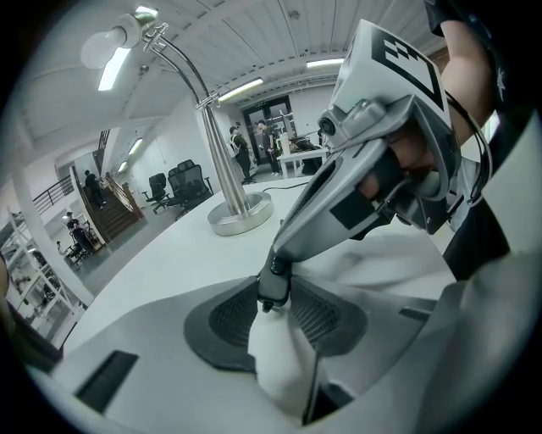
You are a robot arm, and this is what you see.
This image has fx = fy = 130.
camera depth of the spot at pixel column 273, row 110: 370.7 centimeters
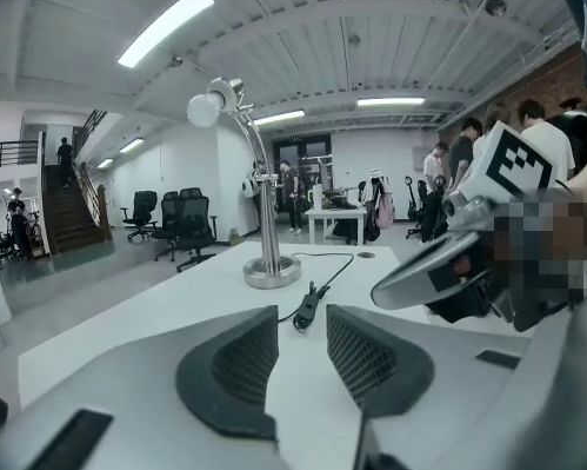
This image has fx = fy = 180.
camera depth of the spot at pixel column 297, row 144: 476.2 centimeters
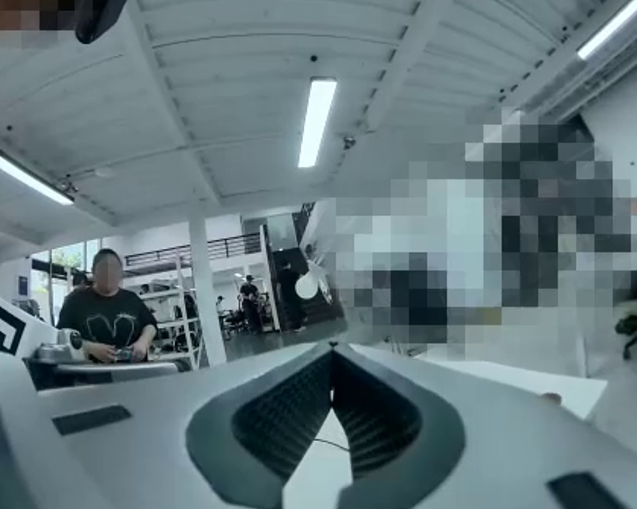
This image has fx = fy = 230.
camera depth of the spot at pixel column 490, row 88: 203.1 centimeters
